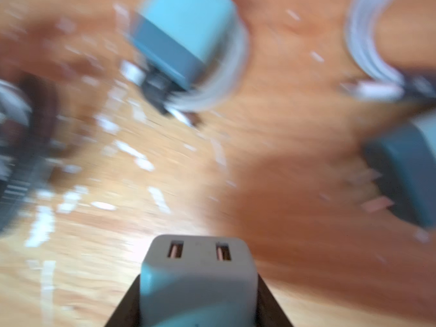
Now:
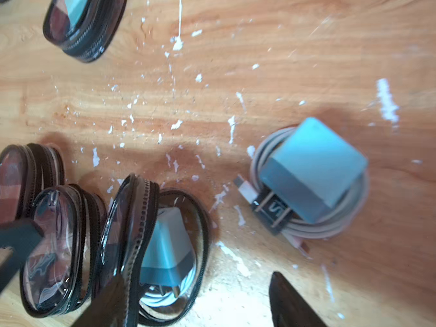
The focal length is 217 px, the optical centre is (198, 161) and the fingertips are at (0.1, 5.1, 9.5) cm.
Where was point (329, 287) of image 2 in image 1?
[220, 159]
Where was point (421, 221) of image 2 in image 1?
[297, 74]
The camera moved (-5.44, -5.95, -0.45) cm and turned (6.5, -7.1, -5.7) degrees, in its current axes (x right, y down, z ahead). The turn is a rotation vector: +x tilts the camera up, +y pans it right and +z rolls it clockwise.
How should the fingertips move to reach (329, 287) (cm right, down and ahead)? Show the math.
In image 1: (220, 159)
Lens distortion: small, but non-square pixels can throw off triangulation
Depth by eye ~ 14.0 cm
Right of the camera ~ 8.4 cm
Down from the camera ~ 7.6 cm
From the fingertips = (right, down, depth) - fingertips = (8.4, 7.6, 14.0) - (0.1, 5.1, 9.5) = (8.3, 2.5, 4.5) cm
Between the fingers? no
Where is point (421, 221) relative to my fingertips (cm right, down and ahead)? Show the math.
In image 1: (297, 74)
Lens distortion: small, but non-square pixels can throw off triangulation
Depth by eye ~ 12.7 cm
Right of the camera ~ 13.1 cm
Down from the camera ~ 3.3 cm
From the fingertips = (right, down, depth) - fingertips = (13.1, 3.3, 12.7) - (0.1, 5.1, 9.5) = (13.0, -1.8, 3.2) cm
Between the fingers? no
